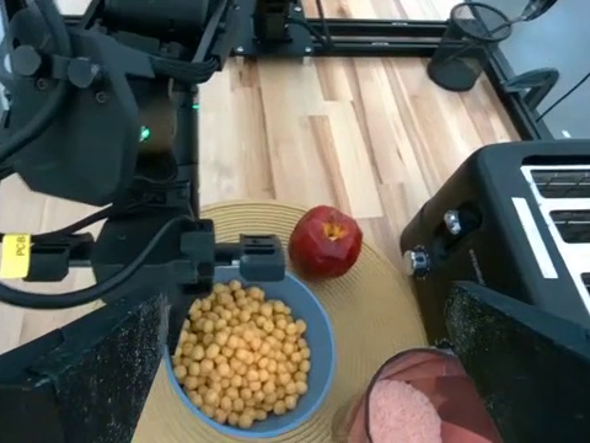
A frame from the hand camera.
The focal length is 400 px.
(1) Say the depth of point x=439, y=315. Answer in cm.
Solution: 41.3
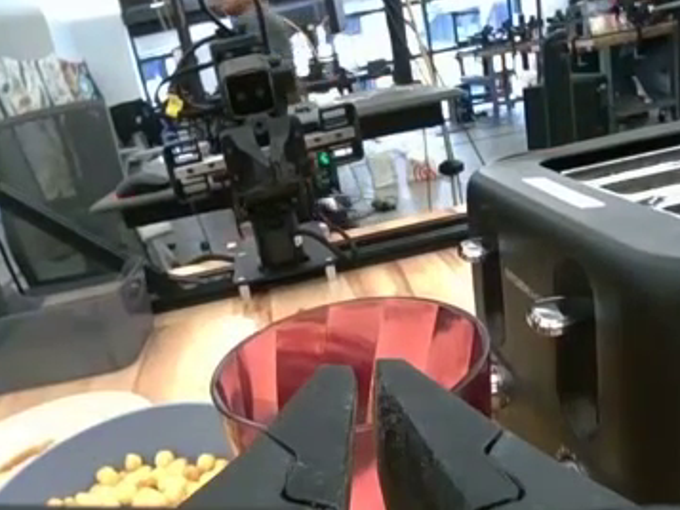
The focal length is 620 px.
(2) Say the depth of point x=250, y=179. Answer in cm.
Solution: 56.9
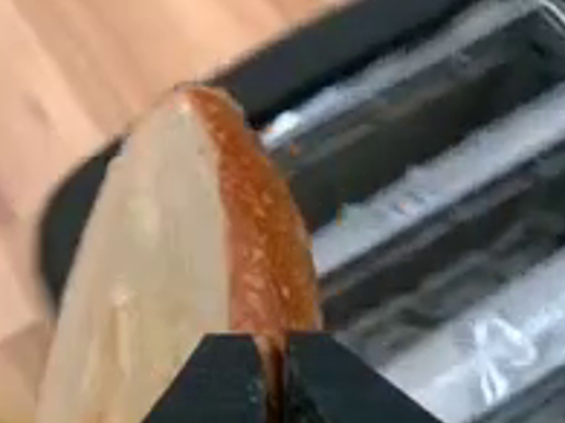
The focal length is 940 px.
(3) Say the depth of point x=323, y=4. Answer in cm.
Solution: 51.0
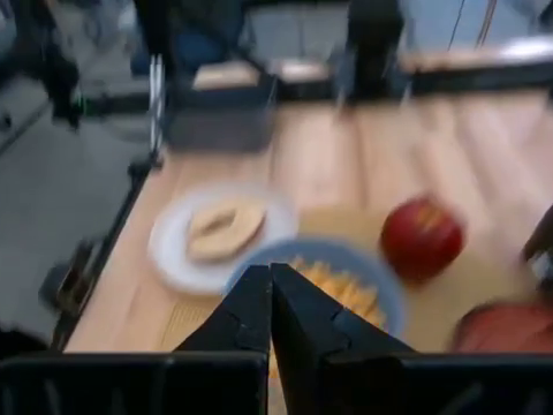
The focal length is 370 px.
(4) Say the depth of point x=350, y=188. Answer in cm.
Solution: 52.2
